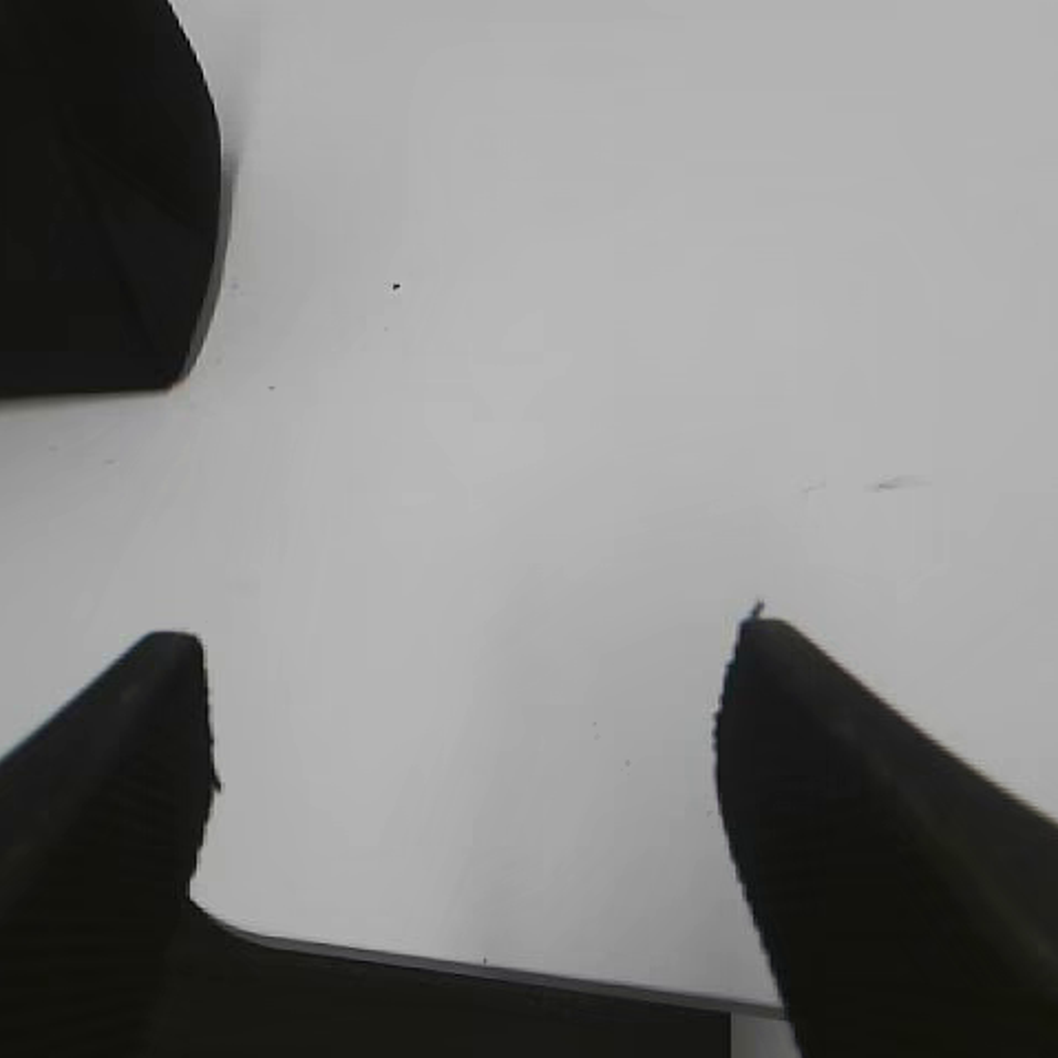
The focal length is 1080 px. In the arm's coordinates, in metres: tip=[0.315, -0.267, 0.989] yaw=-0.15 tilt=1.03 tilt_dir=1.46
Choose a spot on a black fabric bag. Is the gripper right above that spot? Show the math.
Black fabric bag: at (47, 261)
Where the gripper would land: (507, 1021)
Error right in the picture ~ -0.151 m
Error up in the picture ~ 0.235 m
Picture right, in the arm's axes = (cos(yaw), sin(yaw)) = (cos(-0.15), sin(-0.15)) = (0.989, -0.149)
Picture up, in the arm's axes = (-sin(yaw), cos(yaw)) = (0.149, 0.989)
Move = error right * picture right + error up * picture up = -0.151 * (0.989, -0.149) + 0.235 * (0.149, 0.989) = (-0.114, 0.255) m
Goal = tip + move = (0.315, -0.267) + (-0.114, 0.255) = (0.201, -0.012) m
Length of the move = sqrt((-0.114)**2 + 0.255**2) = 0.279 m
Lined up (within 0.02 m)? 0.279 >= 0.02, so no
